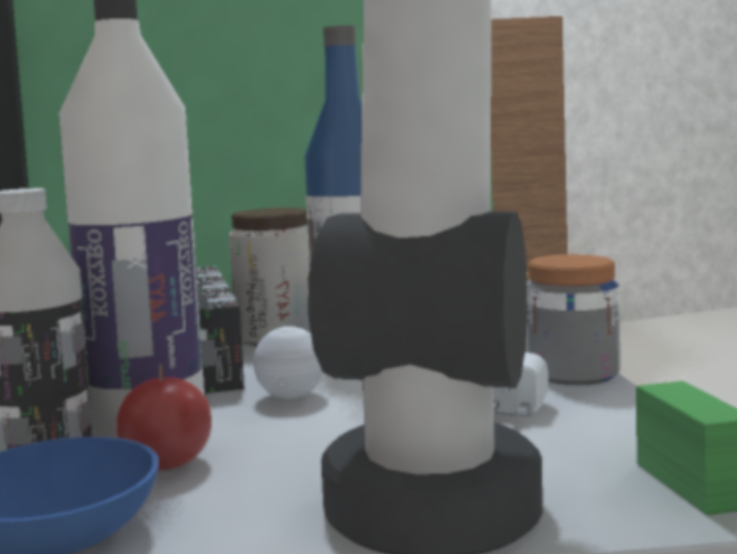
> Give me the depth of the jar at (574, 318). [centimeters] Roughly is fine. Return JSON.
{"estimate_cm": 70}
> Could you work out the distance between the block at (699, 447) and the jar at (574, 318) (centimeters)? Roughly is fine. Return JSON.
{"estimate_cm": 22}
> What's the range from the camera to the block at (699, 447) (centimeters)? Roughly is fine. Return JSON.
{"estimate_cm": 49}
> Determine the distance from the point at (684, 398) to the point at (249, 307). [centimeters] Roughly is fine. Return JSON.
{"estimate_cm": 46}
> quick check: the point at (510, 404) or the point at (684, 398) closer to cam? Return JSON.
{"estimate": "point at (684, 398)"}
> The point at (312, 83) is less than 200 cm from camera, true? Return JSON.
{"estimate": true}
